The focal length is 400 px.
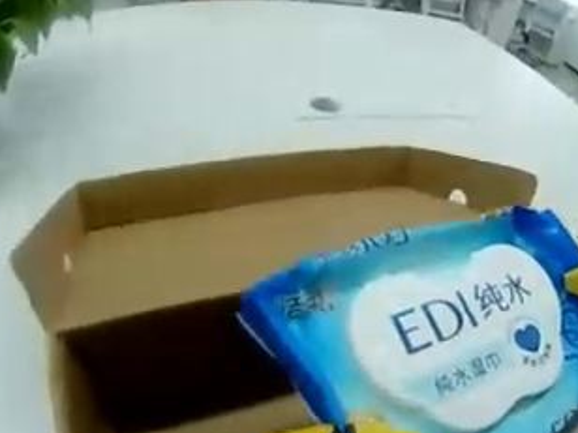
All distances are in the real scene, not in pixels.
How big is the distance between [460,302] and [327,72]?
0.51 m

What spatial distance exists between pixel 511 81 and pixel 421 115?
1.287 ft

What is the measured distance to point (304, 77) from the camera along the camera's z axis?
22.19 inches

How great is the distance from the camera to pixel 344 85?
56.3cm

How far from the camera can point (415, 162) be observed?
1.174ft

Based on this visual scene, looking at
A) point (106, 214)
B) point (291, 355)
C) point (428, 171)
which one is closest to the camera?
point (291, 355)

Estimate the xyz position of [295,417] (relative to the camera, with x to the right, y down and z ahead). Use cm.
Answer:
(0.1, 12.1, 21.9)

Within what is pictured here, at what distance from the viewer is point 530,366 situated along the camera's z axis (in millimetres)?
135

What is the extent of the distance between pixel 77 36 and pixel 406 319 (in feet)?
2.71

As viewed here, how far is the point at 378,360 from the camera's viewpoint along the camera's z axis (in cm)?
12.6

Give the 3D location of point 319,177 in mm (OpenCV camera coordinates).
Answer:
(27, -35, 348)

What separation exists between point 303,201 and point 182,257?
135mm

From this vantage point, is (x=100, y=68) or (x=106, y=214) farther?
(x=100, y=68)

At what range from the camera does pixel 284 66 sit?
23.19 inches

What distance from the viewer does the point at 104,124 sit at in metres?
0.43

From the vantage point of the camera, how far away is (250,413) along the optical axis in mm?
218

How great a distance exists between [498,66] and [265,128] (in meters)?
0.67

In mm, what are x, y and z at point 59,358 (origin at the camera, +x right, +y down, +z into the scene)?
(-104, 60, 146)

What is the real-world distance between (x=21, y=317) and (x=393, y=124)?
1.512 feet

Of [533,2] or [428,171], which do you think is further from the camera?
[533,2]

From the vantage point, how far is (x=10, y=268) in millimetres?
275

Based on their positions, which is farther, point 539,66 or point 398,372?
point 539,66

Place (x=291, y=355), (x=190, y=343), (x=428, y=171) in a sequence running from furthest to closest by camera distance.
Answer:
(x=428, y=171)
(x=190, y=343)
(x=291, y=355)
